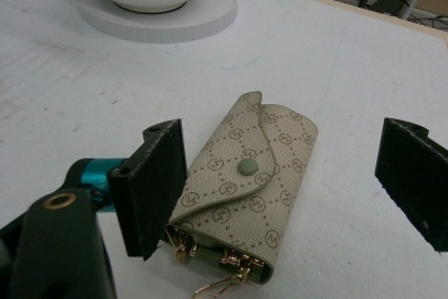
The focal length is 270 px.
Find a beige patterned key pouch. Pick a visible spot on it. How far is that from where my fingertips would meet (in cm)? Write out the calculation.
Where the fingertips would meet: pixel (280, 171), depth ≈ 11.2 cm
Beige patterned key pouch: pixel (225, 229), depth ≈ 12.6 cm
Forward = object depth - fingertip depth = 12.6 - 11.2 = 1.4 cm
Right of the fingertips ≈ -2.5 cm
Down from the fingertips ≈ 2.8 cm
Distance = sqrt(forward^2 + right^2 + down^2) = sqrt(1.4^2 + (-2.5)^2 + 2.8^2) = 4.0 cm
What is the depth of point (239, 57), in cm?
26.0
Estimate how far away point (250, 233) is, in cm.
12.8
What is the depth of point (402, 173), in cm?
9.5
